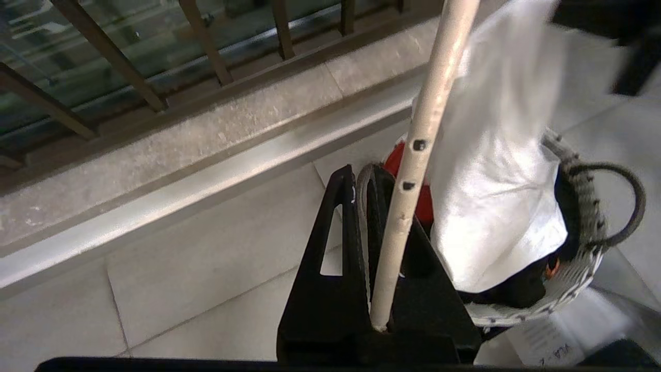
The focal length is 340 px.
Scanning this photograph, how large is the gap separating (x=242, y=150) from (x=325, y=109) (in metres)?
0.19

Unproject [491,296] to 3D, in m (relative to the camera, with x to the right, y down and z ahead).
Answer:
(0.263, 0.175, 0.545)

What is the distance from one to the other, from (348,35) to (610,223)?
0.82m

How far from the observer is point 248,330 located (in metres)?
0.81

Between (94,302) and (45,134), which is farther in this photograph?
(94,302)

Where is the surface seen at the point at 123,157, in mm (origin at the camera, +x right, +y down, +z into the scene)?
(-394, -60, 638)

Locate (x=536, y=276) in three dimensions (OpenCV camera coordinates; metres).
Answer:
(0.328, 0.139, 0.532)

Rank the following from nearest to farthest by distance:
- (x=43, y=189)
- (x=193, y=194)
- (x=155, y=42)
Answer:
(x=155, y=42) → (x=43, y=189) → (x=193, y=194)

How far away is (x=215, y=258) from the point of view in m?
0.86

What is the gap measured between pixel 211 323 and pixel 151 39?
2.083ft

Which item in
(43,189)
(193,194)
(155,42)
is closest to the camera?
(155,42)

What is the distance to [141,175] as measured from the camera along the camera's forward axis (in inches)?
24.91

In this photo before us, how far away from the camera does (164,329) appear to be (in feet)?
2.67

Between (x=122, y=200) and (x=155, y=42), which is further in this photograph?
(x=122, y=200)

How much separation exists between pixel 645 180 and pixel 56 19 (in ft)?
4.29

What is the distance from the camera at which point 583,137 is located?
94.5 centimetres

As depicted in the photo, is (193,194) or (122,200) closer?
(122,200)

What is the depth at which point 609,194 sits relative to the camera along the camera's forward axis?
89.4 centimetres

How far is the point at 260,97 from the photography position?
2.210ft

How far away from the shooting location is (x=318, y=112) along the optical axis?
0.69 meters

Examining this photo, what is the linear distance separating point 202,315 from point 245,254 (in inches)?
6.91

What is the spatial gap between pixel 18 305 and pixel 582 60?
66.10 inches

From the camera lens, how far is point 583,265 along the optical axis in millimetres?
522
